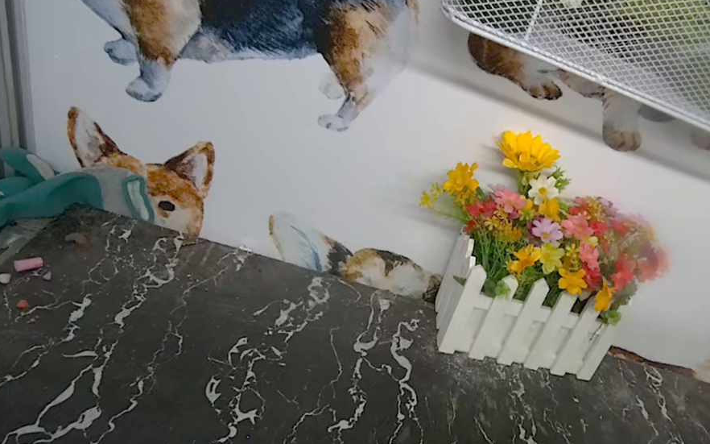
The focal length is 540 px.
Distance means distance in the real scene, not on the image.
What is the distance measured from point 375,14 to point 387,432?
0.38 metres

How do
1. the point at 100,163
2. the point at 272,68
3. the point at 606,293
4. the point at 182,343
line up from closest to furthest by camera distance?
1. the point at 606,293
2. the point at 182,343
3. the point at 272,68
4. the point at 100,163

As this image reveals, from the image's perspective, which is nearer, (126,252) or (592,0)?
(592,0)

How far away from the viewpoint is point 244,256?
682 mm

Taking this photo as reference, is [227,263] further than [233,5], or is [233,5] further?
[227,263]

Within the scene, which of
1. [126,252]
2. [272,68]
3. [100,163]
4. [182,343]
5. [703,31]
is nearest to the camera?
[703,31]

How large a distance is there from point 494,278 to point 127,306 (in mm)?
353

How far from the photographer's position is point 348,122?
24.26 inches

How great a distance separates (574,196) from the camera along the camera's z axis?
0.60 meters

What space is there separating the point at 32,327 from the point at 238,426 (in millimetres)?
194

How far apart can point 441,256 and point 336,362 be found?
0.612 ft

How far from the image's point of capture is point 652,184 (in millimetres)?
575

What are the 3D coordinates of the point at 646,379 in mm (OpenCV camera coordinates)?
(385, 197, 640)

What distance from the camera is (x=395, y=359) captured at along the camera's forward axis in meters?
0.59

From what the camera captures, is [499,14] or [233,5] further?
[233,5]

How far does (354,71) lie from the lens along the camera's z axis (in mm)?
588

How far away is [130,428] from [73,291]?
0.533 ft

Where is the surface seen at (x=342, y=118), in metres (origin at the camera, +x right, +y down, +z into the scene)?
(-0.006, -0.102, 0.616)

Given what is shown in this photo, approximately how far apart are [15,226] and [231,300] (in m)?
0.22

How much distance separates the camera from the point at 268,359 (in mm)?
561

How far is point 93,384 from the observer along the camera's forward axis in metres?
0.51

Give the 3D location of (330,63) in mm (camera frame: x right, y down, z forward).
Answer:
(-17, -149, 589)

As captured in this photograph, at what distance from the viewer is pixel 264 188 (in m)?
0.68
